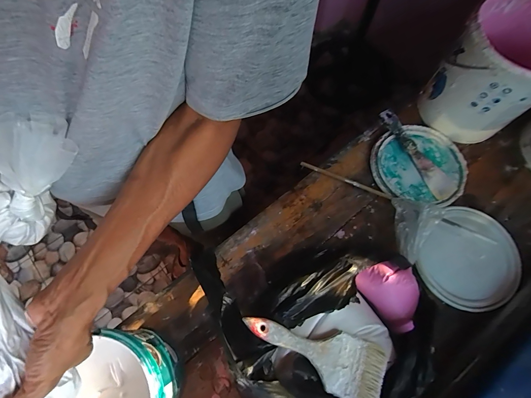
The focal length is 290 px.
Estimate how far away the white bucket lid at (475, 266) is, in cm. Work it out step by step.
Edge pixels: (415, 263), (521, 263)
Actual size across the view ≈ 18.8 cm
Size in pixels = 521 - 415 = 106 px
Depth = focal length * actual size / size in pixels = 290 * 18.8 / 106 = 51.4 cm
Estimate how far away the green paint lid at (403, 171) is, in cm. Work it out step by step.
Edge pixels: (370, 167), (467, 167)
Actual size across the view ≈ 19.0 cm
Size in pixels = 467 - 370 = 97 px
Depth = focal length * actual size / size in pixels = 290 * 19.0 / 97 = 56.8 cm
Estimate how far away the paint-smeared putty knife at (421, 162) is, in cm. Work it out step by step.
Edge pixels: (379, 114), (452, 194)
Actual size across the view ≈ 21.2 cm
Size in pixels = sqrt((452 - 379)^2 + (194 - 114)^2) = 108 px
Depth = focal length * actual size / size in pixels = 290 * 21.2 / 108 = 56.9 cm
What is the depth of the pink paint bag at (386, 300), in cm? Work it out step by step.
Edge pixels: (389, 261), (389, 330)
Actual size across the view ≈ 10.6 cm
Size in pixels = 330 - 261 = 69 px
Depth = focal length * actual size / size in pixels = 290 * 10.6 / 69 = 44.6 cm
